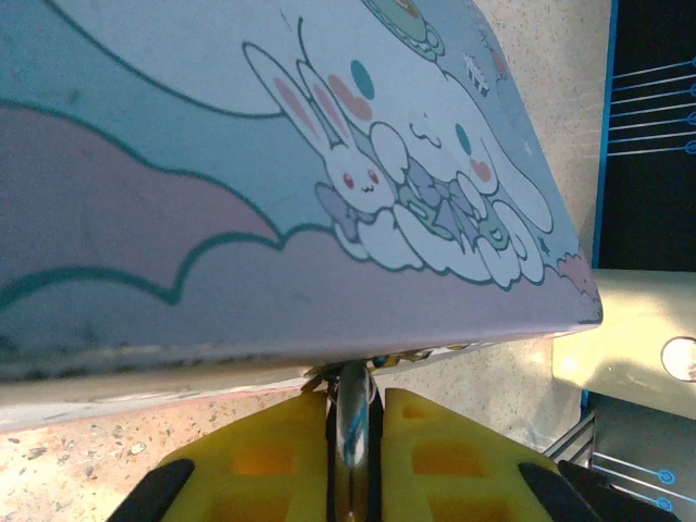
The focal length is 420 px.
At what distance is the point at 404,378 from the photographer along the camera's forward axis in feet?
0.857

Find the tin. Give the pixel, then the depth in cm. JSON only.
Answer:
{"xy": [218, 163], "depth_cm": 5.1}

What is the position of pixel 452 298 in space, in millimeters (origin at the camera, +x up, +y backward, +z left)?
(-7, -73, -18)

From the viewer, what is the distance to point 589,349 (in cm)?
42.7

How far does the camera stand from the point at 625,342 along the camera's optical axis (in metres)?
0.403

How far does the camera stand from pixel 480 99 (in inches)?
4.67

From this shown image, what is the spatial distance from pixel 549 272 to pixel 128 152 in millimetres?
97

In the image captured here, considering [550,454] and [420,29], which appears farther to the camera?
[550,454]

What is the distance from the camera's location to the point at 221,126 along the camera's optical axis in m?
0.054

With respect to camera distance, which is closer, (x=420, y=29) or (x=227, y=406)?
(x=420, y=29)

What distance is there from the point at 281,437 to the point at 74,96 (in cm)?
5.6

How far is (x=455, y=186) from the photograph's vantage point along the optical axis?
0.090 m

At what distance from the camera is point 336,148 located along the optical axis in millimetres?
68

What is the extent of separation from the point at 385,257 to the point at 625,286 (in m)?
0.437

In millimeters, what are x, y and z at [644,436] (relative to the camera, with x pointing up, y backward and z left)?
(-235, -558, -395)

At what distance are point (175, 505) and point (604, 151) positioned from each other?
0.685 metres

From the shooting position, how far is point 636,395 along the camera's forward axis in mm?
406

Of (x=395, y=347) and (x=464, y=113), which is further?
(x=464, y=113)
